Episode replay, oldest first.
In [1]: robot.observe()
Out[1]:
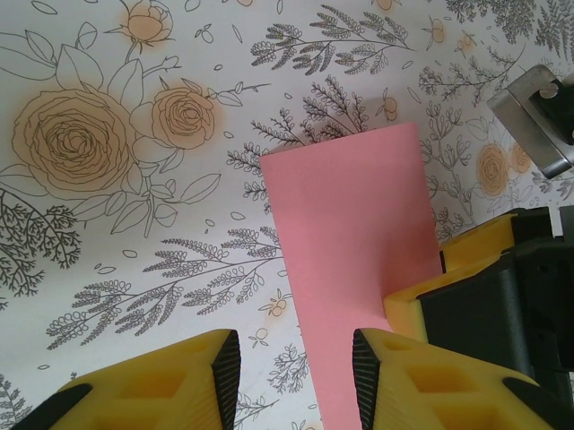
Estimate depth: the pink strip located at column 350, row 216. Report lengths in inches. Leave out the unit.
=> 7.0
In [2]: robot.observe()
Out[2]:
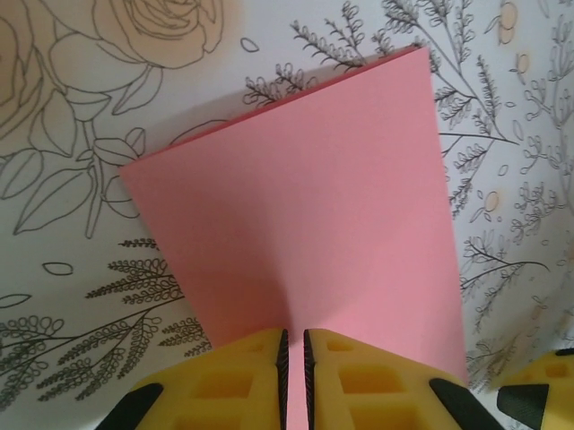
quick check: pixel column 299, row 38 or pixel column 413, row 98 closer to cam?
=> pixel column 299, row 38
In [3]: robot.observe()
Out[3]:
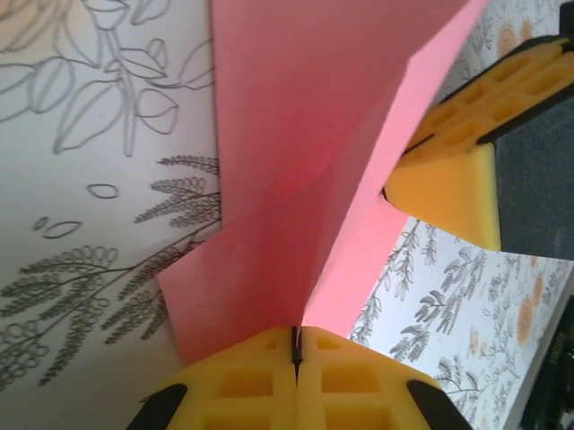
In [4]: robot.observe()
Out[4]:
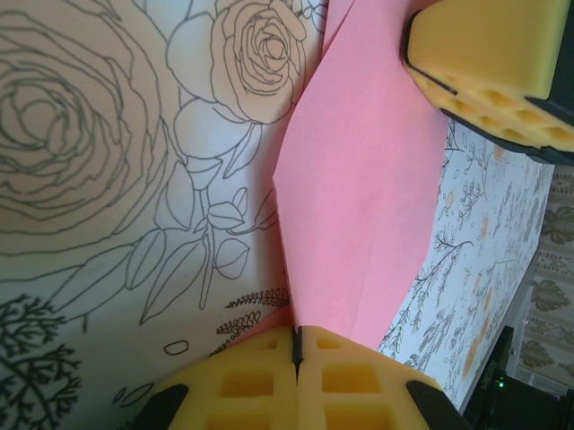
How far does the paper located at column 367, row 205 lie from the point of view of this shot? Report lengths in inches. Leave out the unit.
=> 4.4
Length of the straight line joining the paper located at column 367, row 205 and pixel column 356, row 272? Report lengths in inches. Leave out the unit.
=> 0.9
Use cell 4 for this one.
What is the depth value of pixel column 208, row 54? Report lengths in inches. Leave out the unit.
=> 2.4
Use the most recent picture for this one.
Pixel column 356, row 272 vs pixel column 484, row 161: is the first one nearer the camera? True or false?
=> True.
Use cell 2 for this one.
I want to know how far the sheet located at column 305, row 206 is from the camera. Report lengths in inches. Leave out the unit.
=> 3.9
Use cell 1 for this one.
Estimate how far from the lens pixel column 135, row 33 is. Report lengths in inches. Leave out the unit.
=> 5.5
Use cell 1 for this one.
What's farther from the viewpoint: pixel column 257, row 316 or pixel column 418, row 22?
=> pixel column 418, row 22
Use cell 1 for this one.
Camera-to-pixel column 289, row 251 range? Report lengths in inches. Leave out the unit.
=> 6.8
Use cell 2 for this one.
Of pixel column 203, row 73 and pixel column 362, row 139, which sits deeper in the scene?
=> pixel column 362, row 139
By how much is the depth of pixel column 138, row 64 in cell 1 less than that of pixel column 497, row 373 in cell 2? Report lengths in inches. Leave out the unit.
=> 1.8
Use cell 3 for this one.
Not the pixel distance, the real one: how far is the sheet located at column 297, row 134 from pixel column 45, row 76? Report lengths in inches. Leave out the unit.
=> 2.0
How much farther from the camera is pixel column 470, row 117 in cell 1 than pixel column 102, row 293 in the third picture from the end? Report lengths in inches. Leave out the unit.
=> 6.4
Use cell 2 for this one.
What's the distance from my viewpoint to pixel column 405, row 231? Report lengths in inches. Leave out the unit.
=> 4.8
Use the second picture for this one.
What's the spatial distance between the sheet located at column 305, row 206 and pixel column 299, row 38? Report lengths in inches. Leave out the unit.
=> 1.7
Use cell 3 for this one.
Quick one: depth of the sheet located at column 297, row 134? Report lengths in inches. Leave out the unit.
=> 3.4
